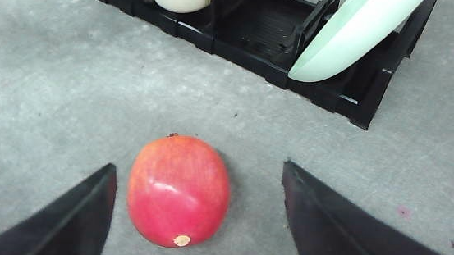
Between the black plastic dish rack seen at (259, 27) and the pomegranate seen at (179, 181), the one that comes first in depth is the pomegranate.
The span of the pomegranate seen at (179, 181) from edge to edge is 7cm.
